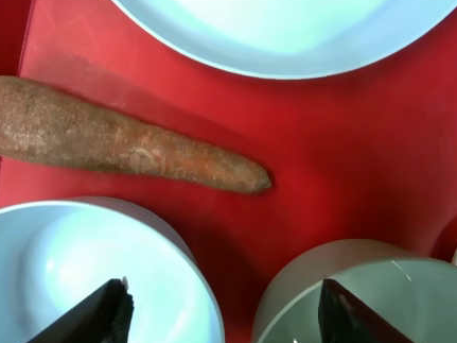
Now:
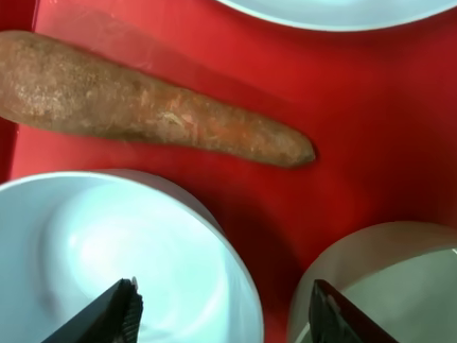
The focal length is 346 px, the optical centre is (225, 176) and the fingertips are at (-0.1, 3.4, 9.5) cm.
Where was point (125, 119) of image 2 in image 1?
[101, 153]
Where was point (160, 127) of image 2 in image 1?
[132, 160]
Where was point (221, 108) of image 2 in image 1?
[186, 143]
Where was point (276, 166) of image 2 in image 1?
[236, 192]
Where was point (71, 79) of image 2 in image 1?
[53, 118]
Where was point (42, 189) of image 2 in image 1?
[25, 216]
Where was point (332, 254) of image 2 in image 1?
[291, 269]
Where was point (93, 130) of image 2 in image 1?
[73, 162]
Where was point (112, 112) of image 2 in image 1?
[90, 147]
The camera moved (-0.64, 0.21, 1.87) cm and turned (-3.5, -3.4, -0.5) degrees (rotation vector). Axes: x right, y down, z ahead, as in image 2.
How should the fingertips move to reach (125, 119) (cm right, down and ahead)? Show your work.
In image 1: (101, 153)
Lens distortion: small
Corrected for the turn = (101, 153) rotated by (3.5, 3.4, 0.5) degrees = (123, 131)
Disparity in y = 131 - 119 = 12 px
Pixels from centre = 131 - 176 = -45 px
Depth = (focal length * move down - pixels from centre * move ahead) / disparity = (346 * 0.21 - (-45) * 1.87) / 12 = (72.66 - (-84.15)) / 12 = 156.81 / 12 = 13.1 cm
Right of the camera = (x - centre x) * depth / focal length = (125 - 225) * 13.1 / 346 = -3.8 cm
Down from the camera = (y - centre y) * depth / focal length = (119 - 176) * 13.1 / 346 = -2.2 cm
Offset = (right, down, depth) - fingertips = (-3.8, -2.2, 13.1) - (-0.1, 3.4, 9.5) = (-3.7, -5.6, 3.6) cm
Between the fingers? no
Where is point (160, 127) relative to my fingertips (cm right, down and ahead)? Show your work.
In image 1: (132, 160)
Lens distortion: small
Corrected for the turn = (132, 160) rotated by (3.5, 3.4, 0.5) degrees = (154, 138)
Disparity in y = 138 - 127 = 11 px
Pixels from centre = 138 - 176 = -38 px
Depth = (focal length * move down - pixels from centre * move ahead) / disparity = (346 * 0.21 - (-38) * 1.87) / 11 = (72.66 - (-71.06)) / 11 = 143.72 / 11 = 13.1 cm
Right of the camera = (x - centre x) * depth / focal length = (160 - 225) * 13.1 / 346 = -2.5 cm
Down from the camera = (y - centre y) * depth / focal length = (127 - 176) * 13.1 / 346 = -1.9 cm
Offset = (right, down, depth) - fingertips = (-2.5, -1.9, 13.1) - (-0.1, 3.4, 9.5) = (-2.4, -5.3, 3.6) cm
Between the fingers? no
